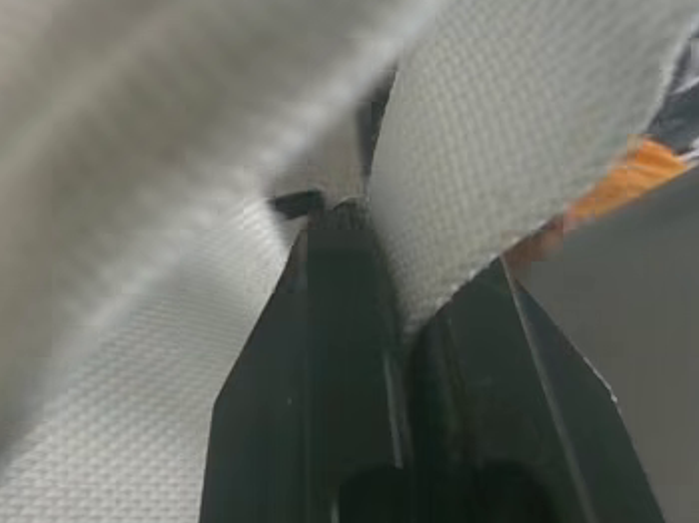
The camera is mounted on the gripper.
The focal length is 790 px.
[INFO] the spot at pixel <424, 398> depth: 0.068 meters
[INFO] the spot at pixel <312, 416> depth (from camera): 0.062 meters
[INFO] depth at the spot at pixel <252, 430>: 0.064 meters
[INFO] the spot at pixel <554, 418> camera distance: 0.064 meters
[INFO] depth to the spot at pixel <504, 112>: 0.065 meters
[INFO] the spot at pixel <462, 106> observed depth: 0.066 meters
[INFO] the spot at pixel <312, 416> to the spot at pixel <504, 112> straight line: 0.029 meters
